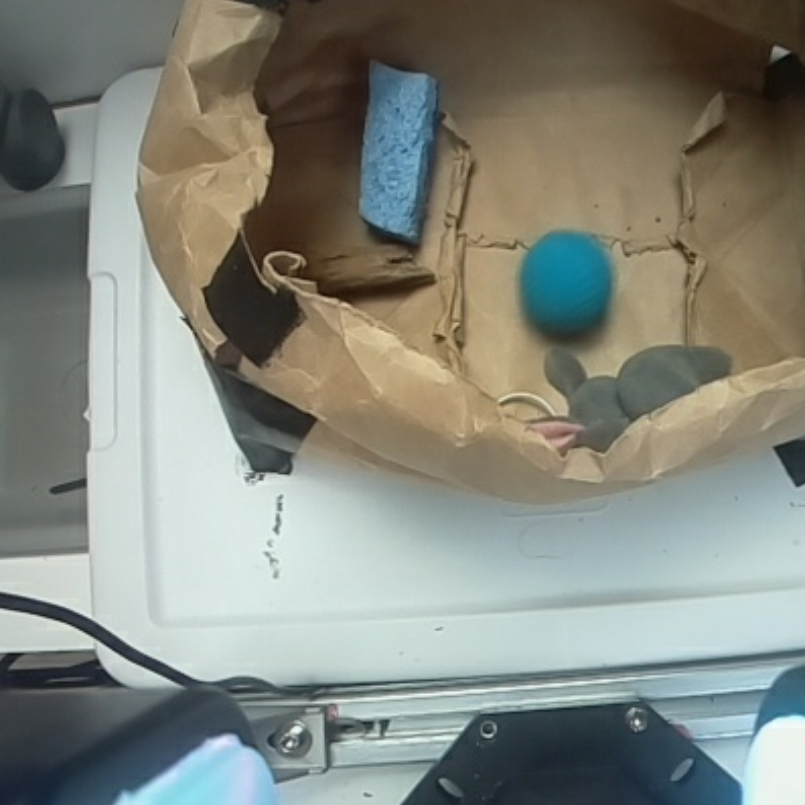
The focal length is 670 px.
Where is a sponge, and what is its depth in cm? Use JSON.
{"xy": [400, 151], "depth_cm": 27.5}
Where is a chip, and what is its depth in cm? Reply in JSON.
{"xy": [357, 264], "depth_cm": 28.5}
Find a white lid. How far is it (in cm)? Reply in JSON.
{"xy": [479, 568], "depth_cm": 29.1}
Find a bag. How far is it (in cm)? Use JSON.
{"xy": [398, 404], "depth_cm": 17.3}
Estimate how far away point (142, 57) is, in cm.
31.0
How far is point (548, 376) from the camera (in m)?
0.295
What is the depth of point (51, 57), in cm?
29.9
